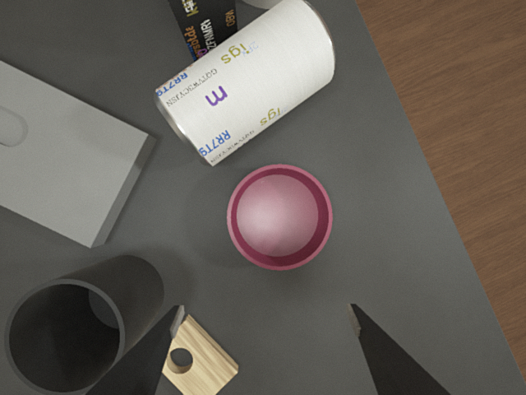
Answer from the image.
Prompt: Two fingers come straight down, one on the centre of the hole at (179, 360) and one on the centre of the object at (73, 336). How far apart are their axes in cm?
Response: Roughly 7.2 centimeters.

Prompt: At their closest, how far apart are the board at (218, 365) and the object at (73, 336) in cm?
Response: Roughly 1.8 centimeters.

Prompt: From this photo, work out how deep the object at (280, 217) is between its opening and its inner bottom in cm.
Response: Roughly 2.1 centimeters.

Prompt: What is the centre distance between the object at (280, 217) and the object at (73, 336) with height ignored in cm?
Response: Roughly 14.7 centimeters.

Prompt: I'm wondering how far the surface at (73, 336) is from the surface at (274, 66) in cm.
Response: Roughly 24.0 centimeters.

